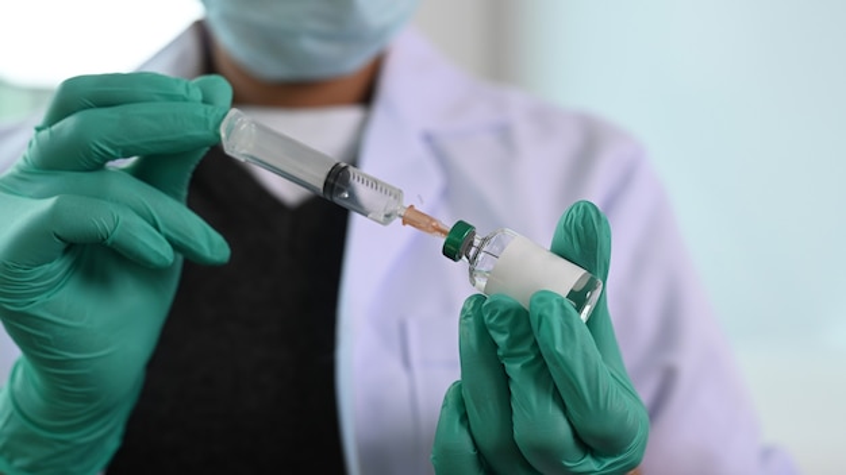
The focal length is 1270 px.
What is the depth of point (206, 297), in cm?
59.3
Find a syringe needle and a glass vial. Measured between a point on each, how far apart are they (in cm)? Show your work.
Syringe needle: pixel (423, 221), depth ≈ 44.9 cm
Glass vial: pixel (519, 267), depth ≈ 41.2 cm
Gap across the image ≈ 3.5 cm
Depth gap = 44.9 - 41.2 = 3.7 cm
Distance = √(gap across the image² + depth gap²) = √(3.5² + 3.7²) = 5.1 cm
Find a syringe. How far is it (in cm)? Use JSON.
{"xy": [320, 174], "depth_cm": 44.9}
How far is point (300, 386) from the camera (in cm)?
58.0
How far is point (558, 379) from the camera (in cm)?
40.3
